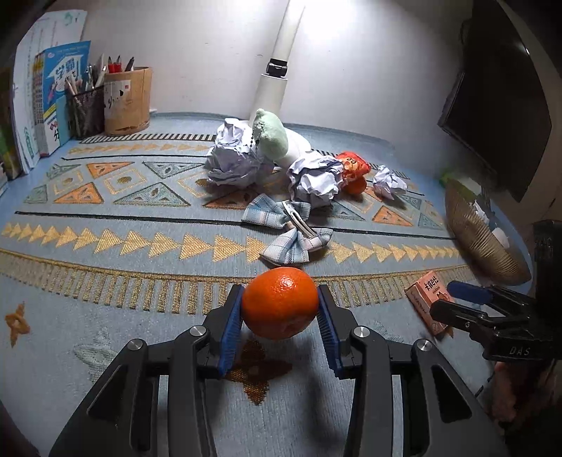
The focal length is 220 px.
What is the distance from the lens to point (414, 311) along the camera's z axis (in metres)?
0.168

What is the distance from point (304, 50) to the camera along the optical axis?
11.73 inches

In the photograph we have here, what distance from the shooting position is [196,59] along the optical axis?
28.3 centimetres

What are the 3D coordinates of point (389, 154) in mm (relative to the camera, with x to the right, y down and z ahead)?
(274, -199, 459)

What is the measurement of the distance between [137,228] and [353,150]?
433mm

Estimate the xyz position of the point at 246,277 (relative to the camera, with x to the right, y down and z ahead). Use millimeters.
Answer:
(-24, 31, 157)

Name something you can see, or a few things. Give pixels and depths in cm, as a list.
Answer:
- counter [105, 253]: 13.4 cm
- plaid bow clip [288, 235]: 18.1 cm
- orange [280, 302]: 9.3 cm
- green plush [272, 135]: 17.9 cm
- pencil cup [126, 100]: 23.8 cm

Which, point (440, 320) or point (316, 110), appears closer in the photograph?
point (440, 320)

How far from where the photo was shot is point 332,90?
1.198 feet

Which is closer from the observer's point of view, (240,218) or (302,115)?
(240,218)

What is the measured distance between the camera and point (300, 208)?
0.208m

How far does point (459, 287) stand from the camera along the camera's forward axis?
172 mm

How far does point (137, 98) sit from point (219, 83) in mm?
157

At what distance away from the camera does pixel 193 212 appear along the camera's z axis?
0.191 meters

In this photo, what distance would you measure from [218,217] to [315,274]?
0.101 m

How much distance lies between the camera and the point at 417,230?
0.274 meters

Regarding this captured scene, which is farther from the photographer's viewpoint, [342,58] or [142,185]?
[342,58]

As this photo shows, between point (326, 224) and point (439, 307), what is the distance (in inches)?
5.52
